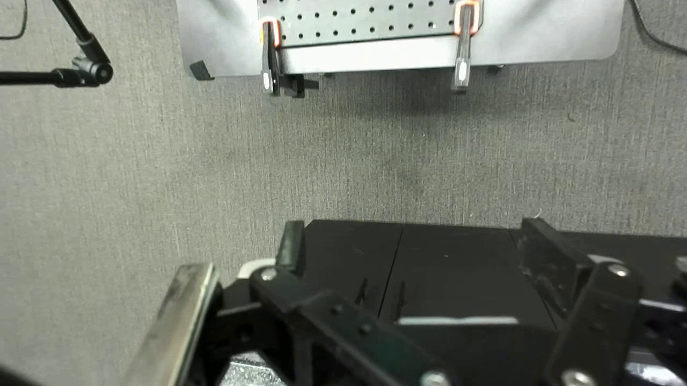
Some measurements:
> Please tell me the depth of pixel x=347, y=52 as seen from the camera. Report lengths in m. Answer in JSON.
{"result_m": 0.56}
> Between pixel x=46, y=82 and pixel x=347, y=52, how far is it? Report lengths in m. Answer in JSON.
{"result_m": 0.39}
> Guess how far pixel x=195, y=226 is from the lens. Report lengths in m. Answer in JSON.
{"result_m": 1.64}
> I want to know how far pixel x=225, y=237 is from pixel x=569, y=88. Report lengths in m. Answer in JSON.
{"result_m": 1.33}
> How far is it from pixel x=150, y=75 over to pixel x=195, y=226? Report lengths in m. Answer in JSON.
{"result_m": 0.62}
> depth of pixel x=150, y=75
Report lengths in m. Answer in JSON.
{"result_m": 1.53}
> How far does the camera sit from pixel x=46, y=82? Report lengths in m. Answer in JSON.
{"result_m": 0.50}
